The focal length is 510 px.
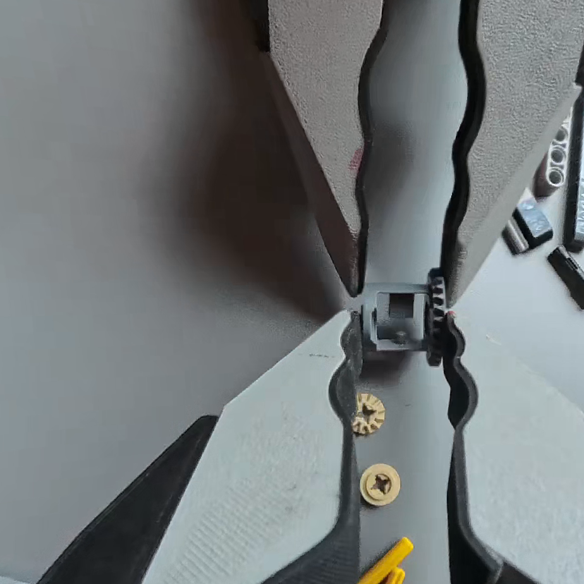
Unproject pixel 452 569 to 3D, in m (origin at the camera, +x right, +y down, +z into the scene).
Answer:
(0.045, 0.079, 0.127)

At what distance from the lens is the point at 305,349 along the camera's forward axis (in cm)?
11.8

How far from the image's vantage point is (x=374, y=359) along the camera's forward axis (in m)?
0.162

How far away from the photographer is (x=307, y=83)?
0.123 metres

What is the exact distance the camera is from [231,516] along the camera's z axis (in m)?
0.075

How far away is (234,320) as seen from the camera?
0.167 meters

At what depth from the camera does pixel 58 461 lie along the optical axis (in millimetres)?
157

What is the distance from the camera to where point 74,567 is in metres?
0.071

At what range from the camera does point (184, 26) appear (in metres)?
0.192

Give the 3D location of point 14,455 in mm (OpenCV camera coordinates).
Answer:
(-74, 48, 158)

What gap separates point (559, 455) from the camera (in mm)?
75
